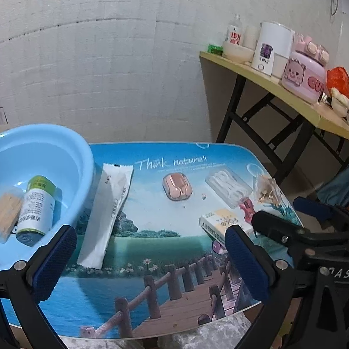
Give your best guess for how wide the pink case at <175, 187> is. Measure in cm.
4 centimeters

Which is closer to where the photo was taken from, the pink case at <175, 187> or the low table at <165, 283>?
the low table

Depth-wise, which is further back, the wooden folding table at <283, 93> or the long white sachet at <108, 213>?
the wooden folding table

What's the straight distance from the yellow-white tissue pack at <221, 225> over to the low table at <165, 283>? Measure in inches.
4 inches

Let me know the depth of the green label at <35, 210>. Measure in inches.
7 inches

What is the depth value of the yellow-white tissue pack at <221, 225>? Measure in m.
0.22 meters

